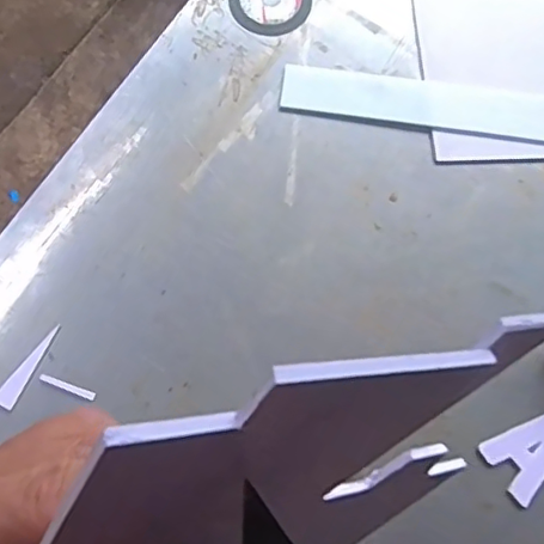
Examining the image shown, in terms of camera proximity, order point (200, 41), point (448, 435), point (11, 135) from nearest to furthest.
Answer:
point (448, 435)
point (200, 41)
point (11, 135)

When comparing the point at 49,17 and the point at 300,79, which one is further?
the point at 49,17

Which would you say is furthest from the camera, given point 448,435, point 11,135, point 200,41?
point 11,135

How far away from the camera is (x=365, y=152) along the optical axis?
68.5 cm

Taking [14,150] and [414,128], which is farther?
[14,150]

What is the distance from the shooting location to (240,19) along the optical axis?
70.8 centimetres

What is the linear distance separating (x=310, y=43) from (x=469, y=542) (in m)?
0.49

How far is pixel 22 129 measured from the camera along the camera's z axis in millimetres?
1456

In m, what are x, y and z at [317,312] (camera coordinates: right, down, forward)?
(0.041, 0.037, 0.642)

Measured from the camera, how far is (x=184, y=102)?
0.68 metres

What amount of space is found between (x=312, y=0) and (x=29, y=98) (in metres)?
0.96

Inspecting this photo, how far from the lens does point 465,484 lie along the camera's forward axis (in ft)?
2.04

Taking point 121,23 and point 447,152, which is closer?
point 447,152

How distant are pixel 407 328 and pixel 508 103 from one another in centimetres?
26.2

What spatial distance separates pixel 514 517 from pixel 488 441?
0.203 ft

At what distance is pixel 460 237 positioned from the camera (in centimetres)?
67.3

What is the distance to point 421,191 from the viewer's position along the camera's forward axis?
2.235 feet

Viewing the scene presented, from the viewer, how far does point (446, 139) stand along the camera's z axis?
0.69m

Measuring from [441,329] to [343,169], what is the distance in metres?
0.18

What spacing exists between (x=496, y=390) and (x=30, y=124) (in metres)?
1.20

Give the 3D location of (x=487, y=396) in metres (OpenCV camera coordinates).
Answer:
(0.193, 0.110, 0.644)

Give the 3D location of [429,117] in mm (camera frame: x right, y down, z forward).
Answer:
(161, -159, 697)

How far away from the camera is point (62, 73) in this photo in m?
1.50
